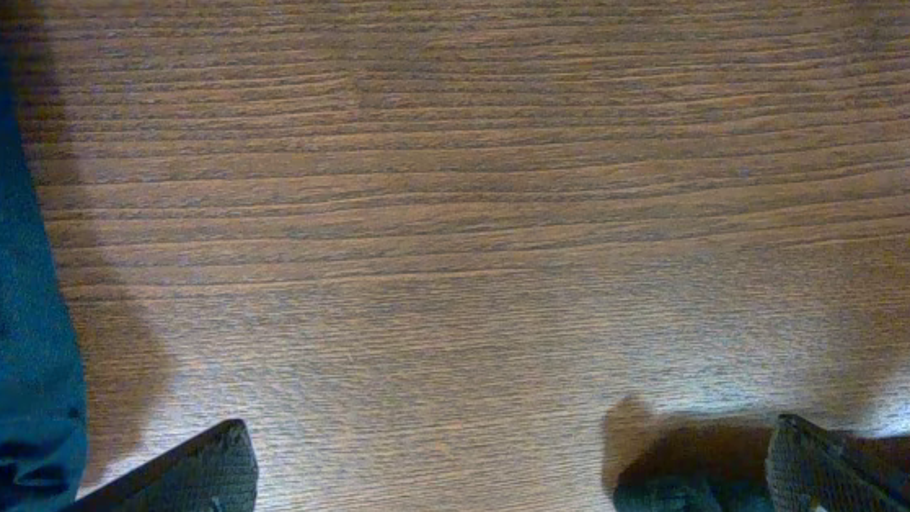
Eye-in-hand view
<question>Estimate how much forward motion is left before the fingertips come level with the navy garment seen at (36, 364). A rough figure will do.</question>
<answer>about 5 cm</answer>
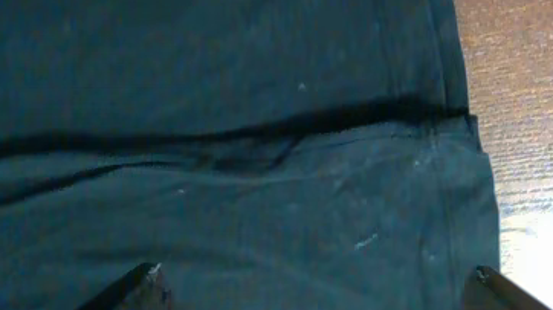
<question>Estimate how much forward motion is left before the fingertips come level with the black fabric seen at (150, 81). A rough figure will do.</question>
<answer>about 16 cm</answer>
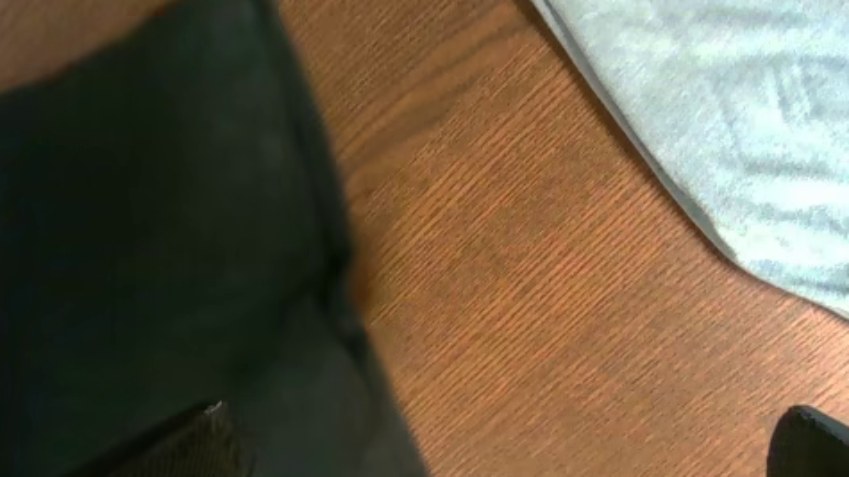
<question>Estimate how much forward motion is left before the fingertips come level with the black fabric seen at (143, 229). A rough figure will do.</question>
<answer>about 16 cm</answer>
